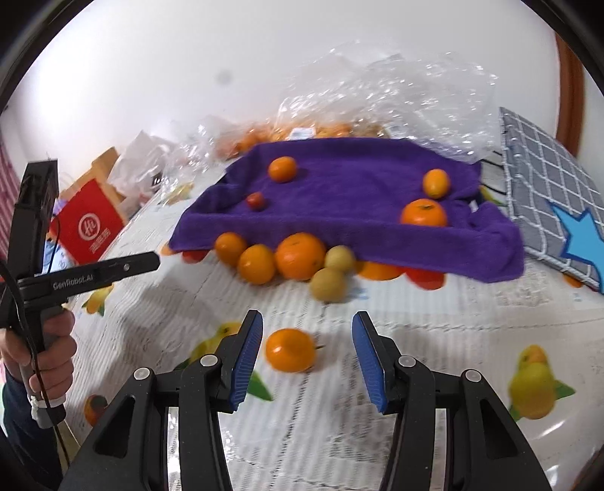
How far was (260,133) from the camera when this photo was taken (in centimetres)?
45.3

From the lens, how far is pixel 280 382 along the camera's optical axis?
0.141 meters

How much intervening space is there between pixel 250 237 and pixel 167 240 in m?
0.151

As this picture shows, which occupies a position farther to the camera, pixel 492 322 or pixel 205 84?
pixel 205 84

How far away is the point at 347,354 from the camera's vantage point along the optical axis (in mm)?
147

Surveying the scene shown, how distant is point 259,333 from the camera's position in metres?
0.106

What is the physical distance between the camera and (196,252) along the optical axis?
0.251 meters

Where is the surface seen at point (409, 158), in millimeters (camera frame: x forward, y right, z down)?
(291, 149, -142)

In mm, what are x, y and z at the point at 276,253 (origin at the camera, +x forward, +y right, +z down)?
(193, -25, -3)

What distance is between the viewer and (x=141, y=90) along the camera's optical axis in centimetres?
45.4

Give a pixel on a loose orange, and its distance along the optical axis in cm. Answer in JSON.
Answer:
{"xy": [290, 350], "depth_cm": 13.2}

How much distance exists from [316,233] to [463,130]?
11.26 inches

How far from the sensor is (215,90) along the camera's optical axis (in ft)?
1.484

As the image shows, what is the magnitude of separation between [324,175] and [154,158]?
0.505 m

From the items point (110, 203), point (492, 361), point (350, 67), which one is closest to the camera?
point (492, 361)

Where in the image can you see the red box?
(90,226)

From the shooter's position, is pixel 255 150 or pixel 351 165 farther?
pixel 255 150

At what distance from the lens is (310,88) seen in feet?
1.233

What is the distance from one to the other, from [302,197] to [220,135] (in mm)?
268
